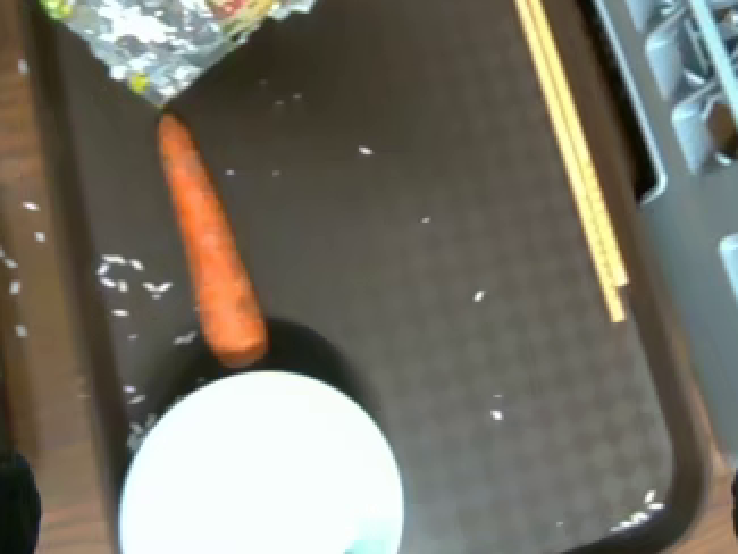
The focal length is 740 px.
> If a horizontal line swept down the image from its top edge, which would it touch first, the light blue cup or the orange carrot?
The orange carrot.
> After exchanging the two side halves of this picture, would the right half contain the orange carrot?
Yes.
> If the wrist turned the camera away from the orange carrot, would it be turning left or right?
Right.
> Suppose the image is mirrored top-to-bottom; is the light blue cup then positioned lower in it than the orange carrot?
No.
